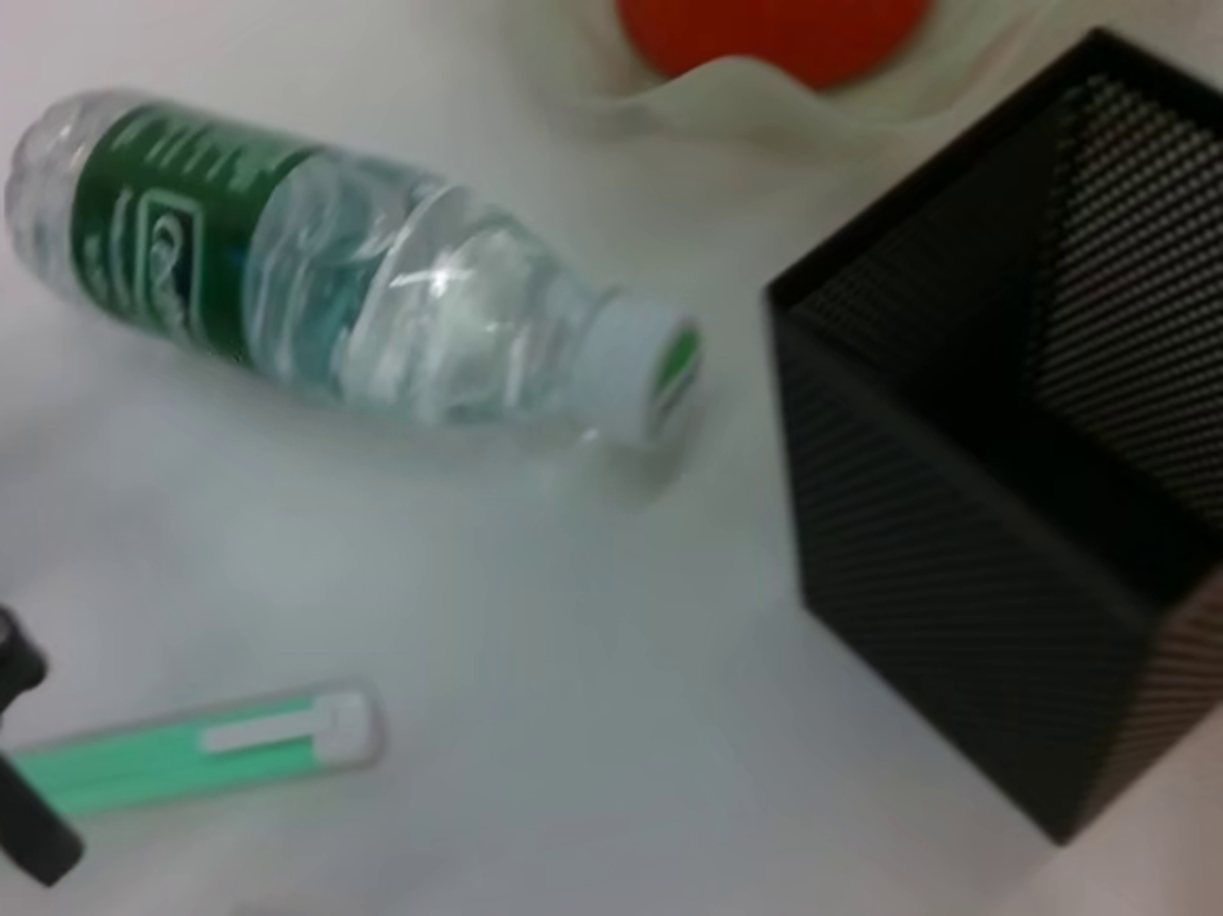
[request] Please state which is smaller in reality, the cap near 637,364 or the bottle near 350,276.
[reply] The cap
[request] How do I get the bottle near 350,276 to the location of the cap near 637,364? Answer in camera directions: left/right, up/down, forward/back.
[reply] Right: 6.3 cm / down: 2.1 cm / back: 1.4 cm
